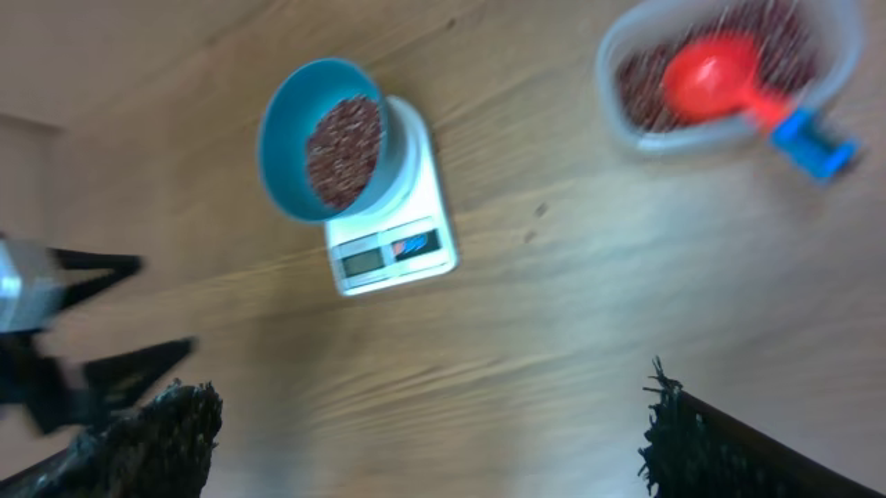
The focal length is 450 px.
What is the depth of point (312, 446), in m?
0.571
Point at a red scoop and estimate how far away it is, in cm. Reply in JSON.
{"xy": [712, 90], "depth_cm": 33.5}
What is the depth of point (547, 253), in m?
0.448
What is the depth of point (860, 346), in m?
0.338
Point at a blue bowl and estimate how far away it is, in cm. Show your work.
Location: (327, 82)
Endpoints: (307, 65), (341, 216)
Size in the image = √((341 − 307)² + (216 − 65)²) = 155 px
Real size ≈ 16.2 cm
Depth = focal length × real size ÷ size in the image = 450 × 16.2 ÷ 155 = 47.0 cm
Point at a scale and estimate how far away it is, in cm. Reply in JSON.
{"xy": [389, 242], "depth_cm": 50.7}
